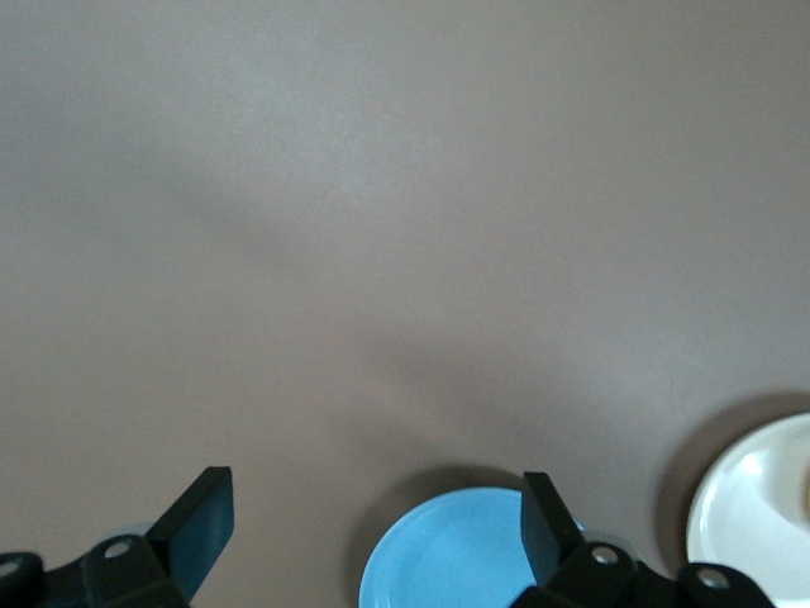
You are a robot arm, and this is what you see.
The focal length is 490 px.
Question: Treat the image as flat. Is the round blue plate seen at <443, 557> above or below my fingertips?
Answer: In the image, the round blue plate seen at <443, 557> is below the fingertips.

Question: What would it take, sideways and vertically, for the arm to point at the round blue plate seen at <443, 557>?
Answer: Aiming the tool tip at the round blue plate seen at <443, 557> without moving forward requires 3.8 centimetres right and 16.0 centimetres down.

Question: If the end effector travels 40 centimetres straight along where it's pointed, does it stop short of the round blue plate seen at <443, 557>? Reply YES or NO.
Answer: NO.

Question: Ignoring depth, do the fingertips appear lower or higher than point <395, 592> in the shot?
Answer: The fingertips are higher in the shot.

